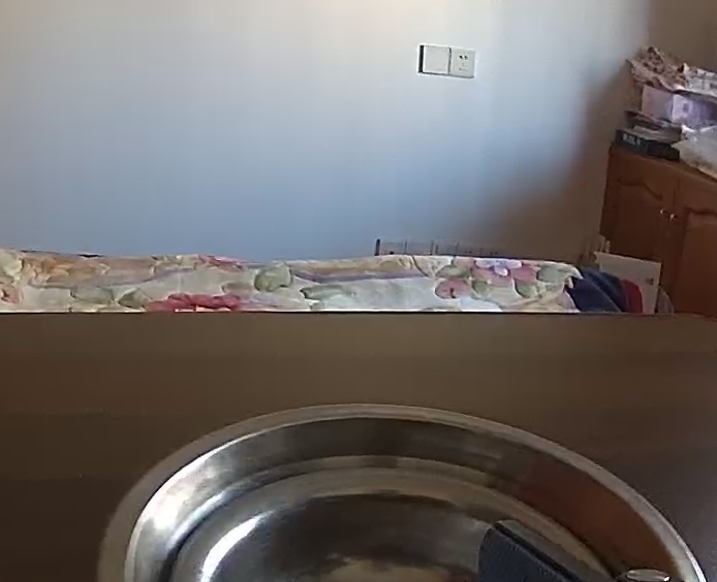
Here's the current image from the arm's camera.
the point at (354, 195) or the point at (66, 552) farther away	the point at (354, 195)
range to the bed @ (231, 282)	1.4 m
